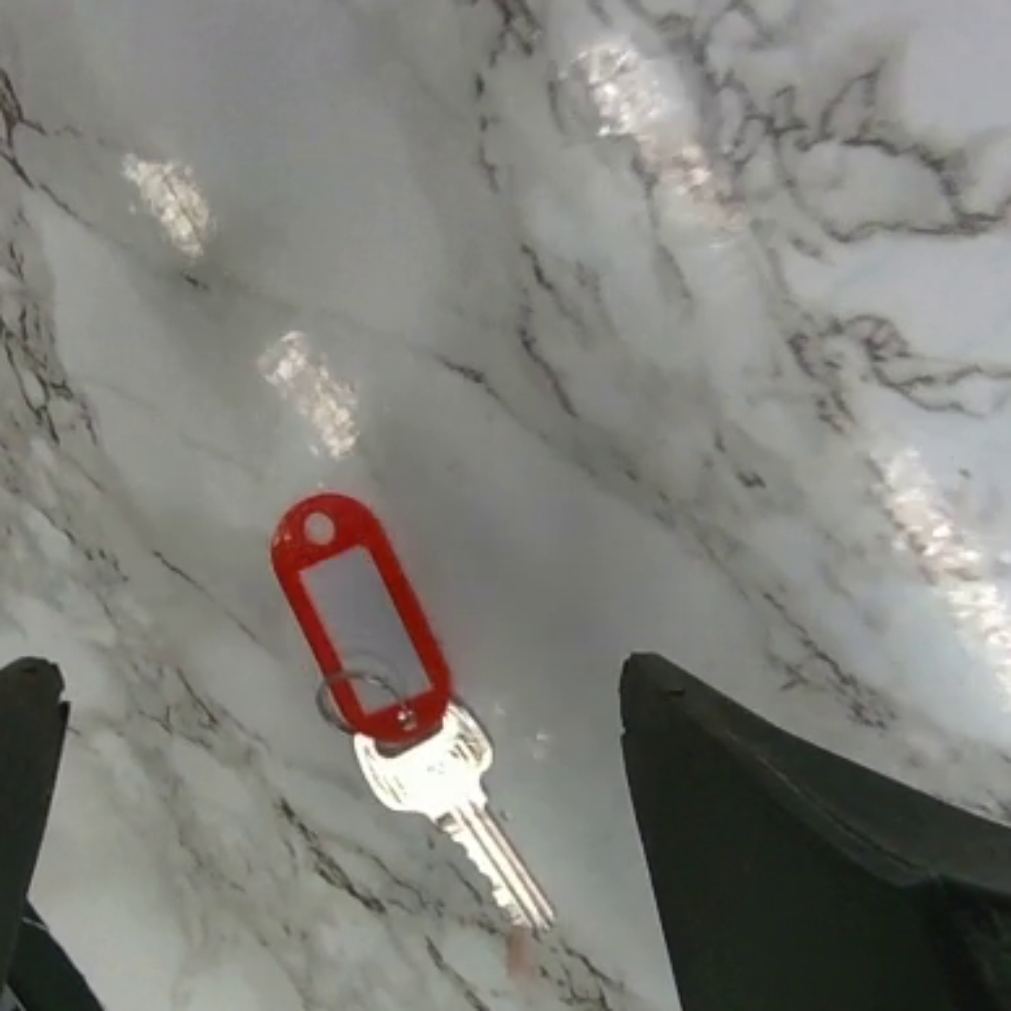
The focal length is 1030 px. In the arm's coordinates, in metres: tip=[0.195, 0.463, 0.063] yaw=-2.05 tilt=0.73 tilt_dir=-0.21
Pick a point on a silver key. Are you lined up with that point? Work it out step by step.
Silver key: at (431, 780)
Where the gripper would land if lowered vertically: (397, 612)
Gap right in the picture: about 0.006 m
Gap up in the picture: about -0.034 m
Picture right, in the arm's axes = (cos(yaw), sin(yaw)) = (cos(-2.05), sin(-2.05)) = (-0.461, -0.887)
Picture up, in the arm's axes = (-sin(yaw), cos(yaw)) = (0.887, -0.461)
Move = gap right * picture right + gap up * picture up = 0.006 * (-0.461, -0.887) + (-0.034) * (0.887, -0.461) = (-0.033, 0.010) m
Goal = tip + move = (0.195, 0.463) + (-0.033, 0.010) = (0.162, 0.473) m
Length of the move = sqrt((-0.033)^2 + 0.010^2) = 0.034 m
Lined up (within 0.02 m)? 0.034 >= 0.02, so no
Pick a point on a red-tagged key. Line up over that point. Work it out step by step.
Red-tagged key: at (350, 592)
Where the gripper would land if lowered vertically: (397, 612)
Gap right in the picture: about -0.009 m
Gap up in the picture: about 0.003 m
Picture right, in the arm's axes = (cos(yaw), sin(yaw)) = (cos(-2.05), sin(-2.05)) = (-0.461, -0.887)
Picture up, in the arm's axes = (-sin(yaw), cos(yaw)) = (0.887, -0.461)
Move = gap right * picture right + gap up * picture up = -0.009 * (-0.461, -0.887) + 0.003 * (0.887, -0.461) = (0.007, 0.007) m
Goal = tip + move = (0.195, 0.463) + (0.007, 0.007) = (0.202, 0.470) m
Length of the move = sqrt(0.007^2 + 0.007^2) = 0.010 m
Lined up before moving (within 0.02 m)? 0.010 < 0.02, so yes
